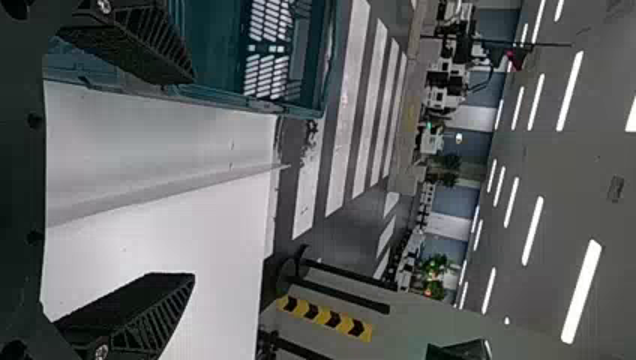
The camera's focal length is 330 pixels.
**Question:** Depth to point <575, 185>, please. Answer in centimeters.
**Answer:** Roughly 429.8 centimeters.

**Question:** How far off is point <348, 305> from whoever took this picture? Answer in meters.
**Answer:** Looks like 2.712 meters.

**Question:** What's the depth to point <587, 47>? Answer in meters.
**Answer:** Somewhere near 4.902 meters.

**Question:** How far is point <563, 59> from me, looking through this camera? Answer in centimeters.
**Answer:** Depth: 601.3 centimeters.

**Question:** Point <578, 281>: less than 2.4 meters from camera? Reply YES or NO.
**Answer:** NO.

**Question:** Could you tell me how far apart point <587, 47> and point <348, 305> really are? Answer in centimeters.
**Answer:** Estimated: 537.3 centimeters.

